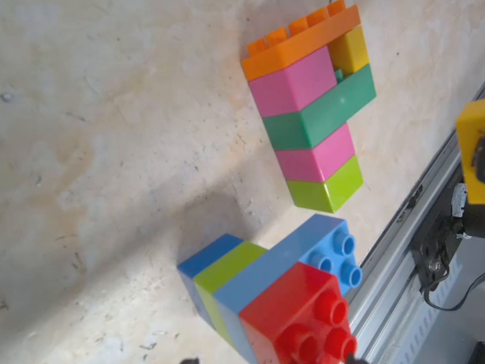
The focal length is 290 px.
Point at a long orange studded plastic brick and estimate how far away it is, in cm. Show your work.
Location: (315, 30)
Opposite edges: (242, 68), (357, 10)
Size in pixels = √((357 - 242)² + (68 - 10)²) = 129 px
Real size ≈ 6.6 cm
Distance = focal length × real size / size in pixels = 290 × 6.6 / 129 = 14.8 cm
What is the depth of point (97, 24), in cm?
11.1
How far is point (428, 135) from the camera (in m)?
0.288
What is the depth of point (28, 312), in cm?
10.8
